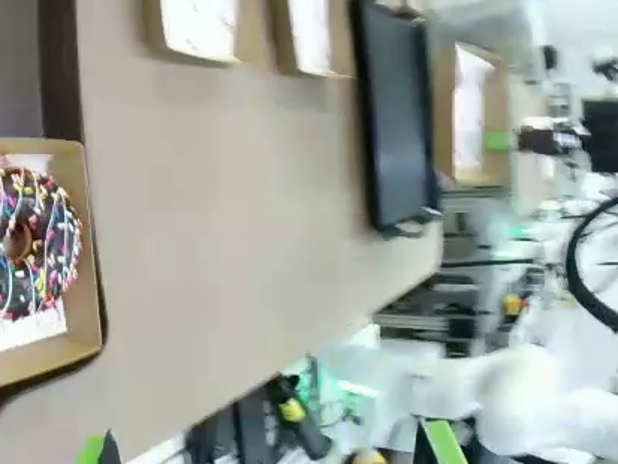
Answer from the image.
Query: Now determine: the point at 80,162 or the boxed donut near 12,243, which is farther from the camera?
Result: The point at 80,162.
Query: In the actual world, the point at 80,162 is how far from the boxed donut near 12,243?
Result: About 75 mm.
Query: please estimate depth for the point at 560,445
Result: About 765 mm.
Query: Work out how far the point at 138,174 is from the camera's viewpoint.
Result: About 421 mm.
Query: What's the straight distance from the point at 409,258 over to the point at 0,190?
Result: About 740 mm.
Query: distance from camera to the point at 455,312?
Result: About 2637 mm.
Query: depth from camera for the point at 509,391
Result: About 815 mm.
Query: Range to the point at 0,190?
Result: About 276 mm.
